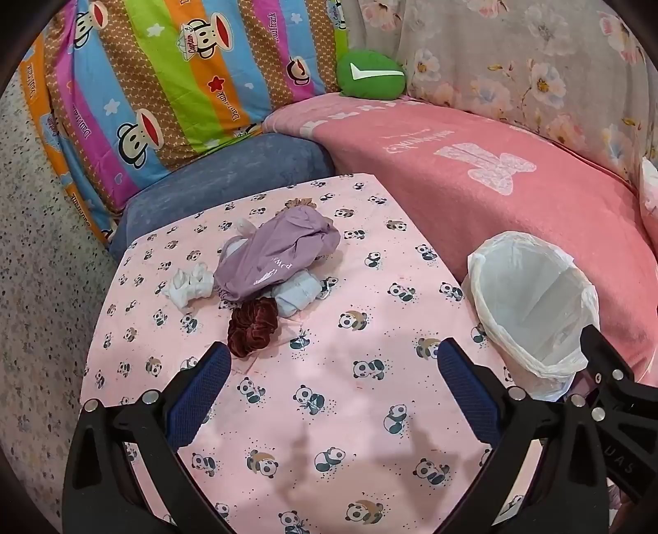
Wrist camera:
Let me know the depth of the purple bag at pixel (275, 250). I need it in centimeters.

32.5 centimeters

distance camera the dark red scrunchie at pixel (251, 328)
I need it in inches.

10.9 inches

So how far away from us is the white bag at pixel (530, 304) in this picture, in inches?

15.3 inches

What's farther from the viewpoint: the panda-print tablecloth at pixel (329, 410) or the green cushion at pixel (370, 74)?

the green cushion

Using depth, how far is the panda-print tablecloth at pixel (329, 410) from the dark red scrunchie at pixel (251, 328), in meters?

0.128 meters

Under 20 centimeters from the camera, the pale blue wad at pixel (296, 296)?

no

